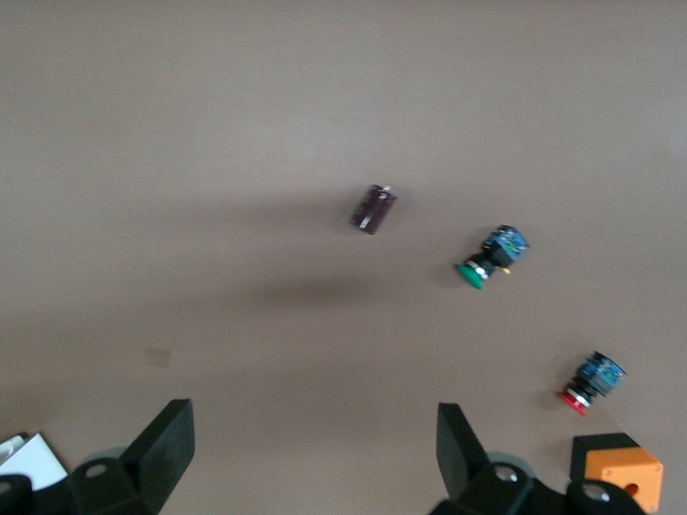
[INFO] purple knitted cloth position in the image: Purple knitted cloth not found.
[INFO] pixel of the red-capped button: 588,381
